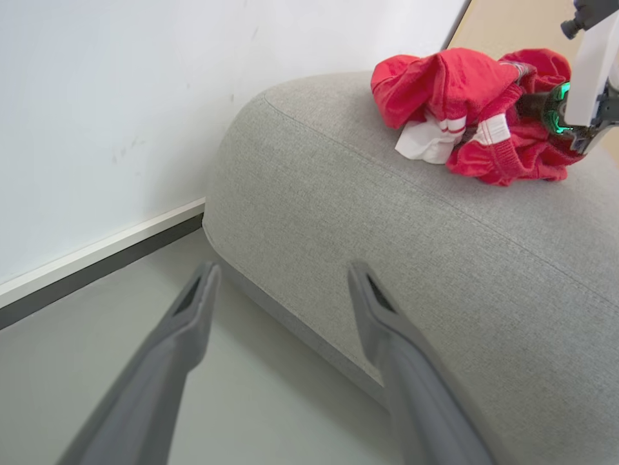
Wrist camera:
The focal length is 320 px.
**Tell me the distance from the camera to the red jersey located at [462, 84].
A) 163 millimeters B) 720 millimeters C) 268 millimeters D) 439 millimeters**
C)

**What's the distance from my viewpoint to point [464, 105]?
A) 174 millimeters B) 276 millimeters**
B)

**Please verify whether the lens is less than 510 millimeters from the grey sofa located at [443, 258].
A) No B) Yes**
B)

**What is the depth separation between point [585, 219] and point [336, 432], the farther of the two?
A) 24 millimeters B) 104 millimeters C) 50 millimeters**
B)

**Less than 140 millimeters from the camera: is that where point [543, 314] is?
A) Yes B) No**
B)

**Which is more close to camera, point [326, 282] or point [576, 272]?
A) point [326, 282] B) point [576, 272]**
B)

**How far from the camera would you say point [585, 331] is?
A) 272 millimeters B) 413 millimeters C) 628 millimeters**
A)

